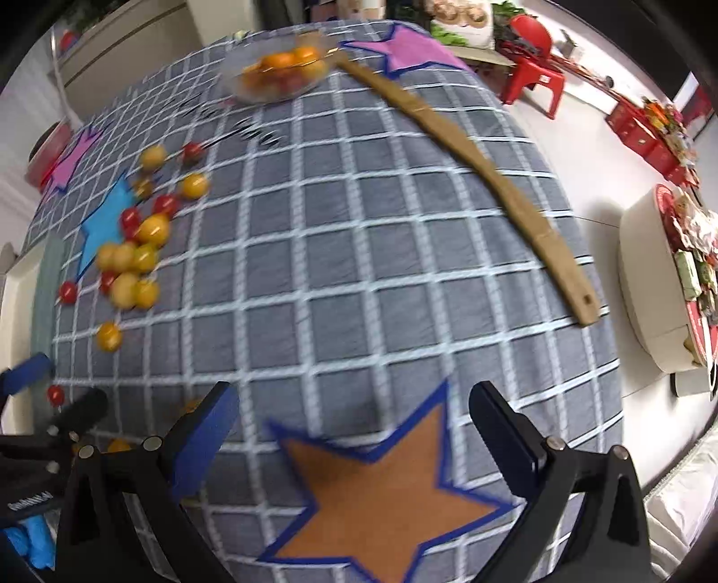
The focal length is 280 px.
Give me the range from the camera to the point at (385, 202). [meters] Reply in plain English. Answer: Looking through the camera, the point at (385, 202) is about 0.177 m away.
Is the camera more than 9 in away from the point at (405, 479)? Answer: No
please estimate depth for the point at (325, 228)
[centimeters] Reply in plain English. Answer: The point at (325, 228) appears at a camera distance of 17.3 cm.
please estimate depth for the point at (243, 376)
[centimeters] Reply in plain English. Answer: Relative to the camera, the point at (243, 376) sits at a depth of 14.9 cm.
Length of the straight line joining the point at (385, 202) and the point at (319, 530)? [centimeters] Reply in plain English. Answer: The direct distance between the point at (385, 202) and the point at (319, 530) works out to 21.5 cm.
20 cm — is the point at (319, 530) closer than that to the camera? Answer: Yes
